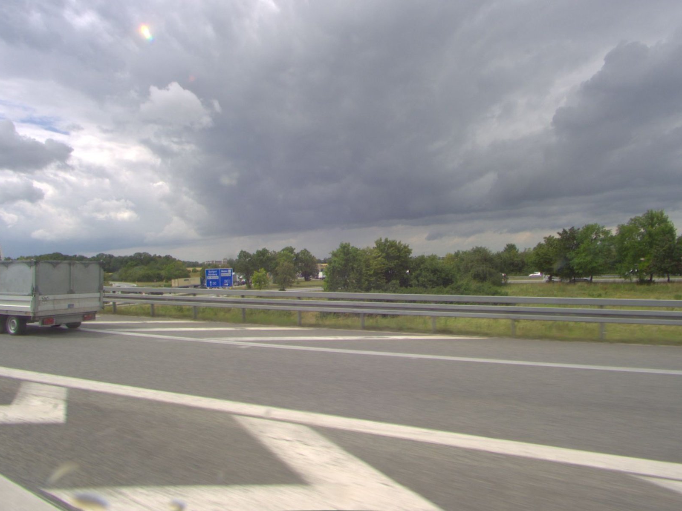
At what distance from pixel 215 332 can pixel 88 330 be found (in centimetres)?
340

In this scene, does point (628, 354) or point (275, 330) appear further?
point (275, 330)

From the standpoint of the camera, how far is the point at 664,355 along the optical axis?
26.8 ft

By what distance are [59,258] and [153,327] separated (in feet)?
9.48

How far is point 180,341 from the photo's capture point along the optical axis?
9.08m

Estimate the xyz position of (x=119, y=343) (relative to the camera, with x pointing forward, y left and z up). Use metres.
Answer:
(8.66, 4.68, -1.78)

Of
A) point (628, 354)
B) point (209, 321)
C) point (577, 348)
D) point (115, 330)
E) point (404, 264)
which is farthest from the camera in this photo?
point (404, 264)

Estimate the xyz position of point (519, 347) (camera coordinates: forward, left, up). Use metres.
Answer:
(8.86, -3.74, -1.86)

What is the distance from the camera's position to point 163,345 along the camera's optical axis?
855 centimetres

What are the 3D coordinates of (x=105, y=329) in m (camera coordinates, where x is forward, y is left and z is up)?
(10.81, 6.20, -1.87)

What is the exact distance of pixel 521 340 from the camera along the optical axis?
1028 cm

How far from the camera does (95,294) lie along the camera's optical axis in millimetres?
10357

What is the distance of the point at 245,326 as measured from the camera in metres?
11.8

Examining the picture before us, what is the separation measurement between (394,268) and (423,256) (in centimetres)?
600

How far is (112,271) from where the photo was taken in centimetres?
1081

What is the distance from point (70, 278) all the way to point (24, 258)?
244 cm

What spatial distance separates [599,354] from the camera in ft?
26.9

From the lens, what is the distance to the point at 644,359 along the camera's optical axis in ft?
25.4

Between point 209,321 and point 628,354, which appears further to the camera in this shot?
point 209,321

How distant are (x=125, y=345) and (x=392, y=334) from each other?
6.13 m

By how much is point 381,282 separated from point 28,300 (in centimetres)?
5307

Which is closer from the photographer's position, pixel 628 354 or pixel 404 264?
pixel 628 354

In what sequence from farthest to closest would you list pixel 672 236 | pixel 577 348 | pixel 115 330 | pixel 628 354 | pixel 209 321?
pixel 672 236
pixel 209 321
pixel 115 330
pixel 577 348
pixel 628 354
